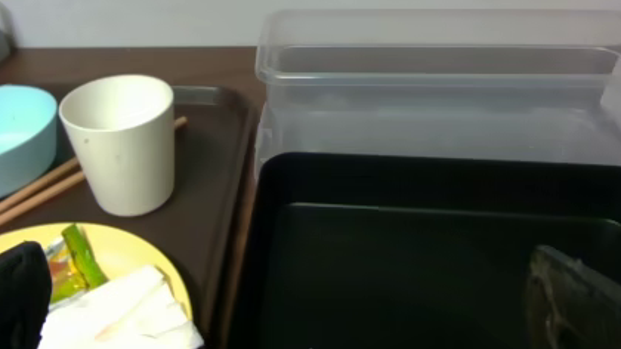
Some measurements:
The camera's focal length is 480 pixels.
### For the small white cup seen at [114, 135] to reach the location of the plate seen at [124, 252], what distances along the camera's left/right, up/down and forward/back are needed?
Right 0.3 cm, down 7.6 cm, forward 1.0 cm

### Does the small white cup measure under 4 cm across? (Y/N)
N

